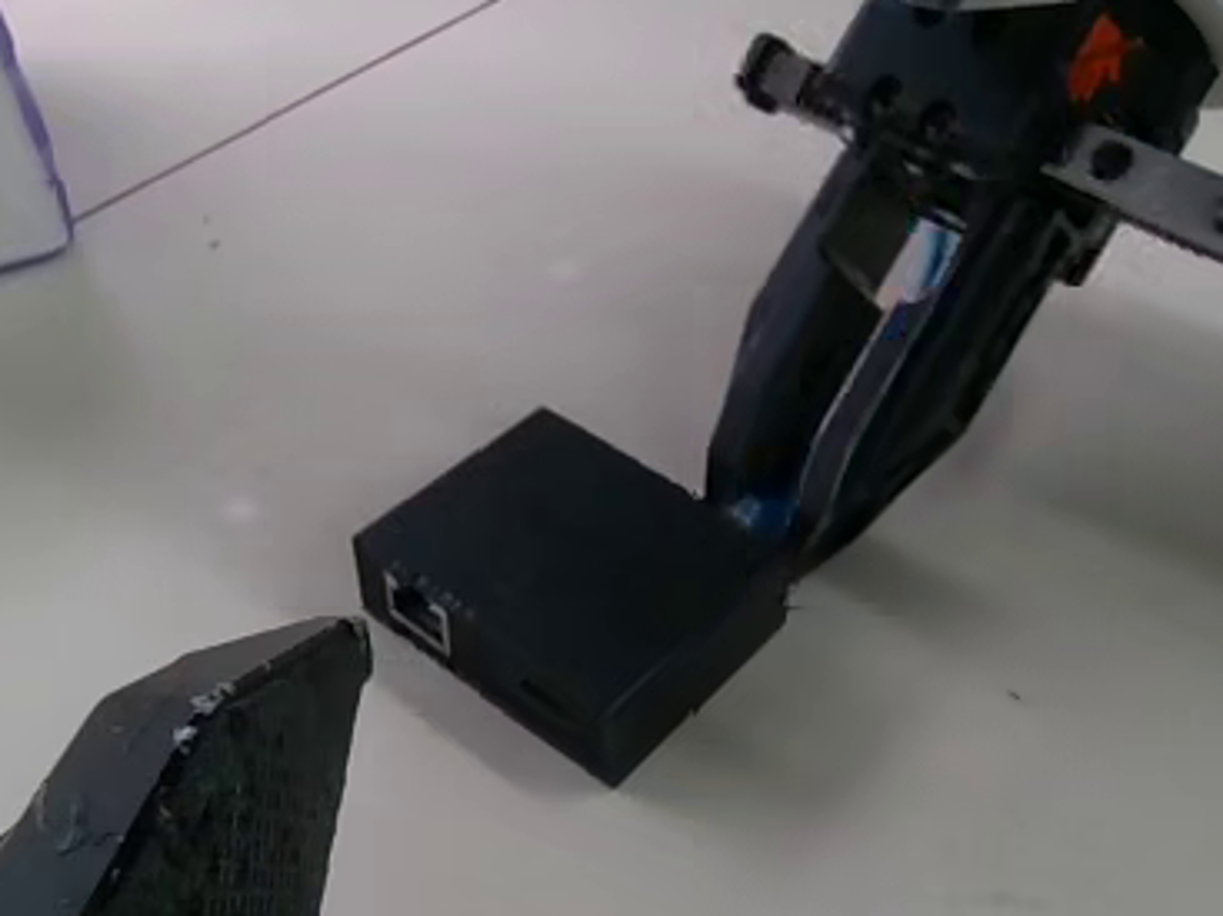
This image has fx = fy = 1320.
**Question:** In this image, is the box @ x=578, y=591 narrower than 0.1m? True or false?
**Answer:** true

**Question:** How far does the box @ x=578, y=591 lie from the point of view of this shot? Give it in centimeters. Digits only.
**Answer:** 20.1

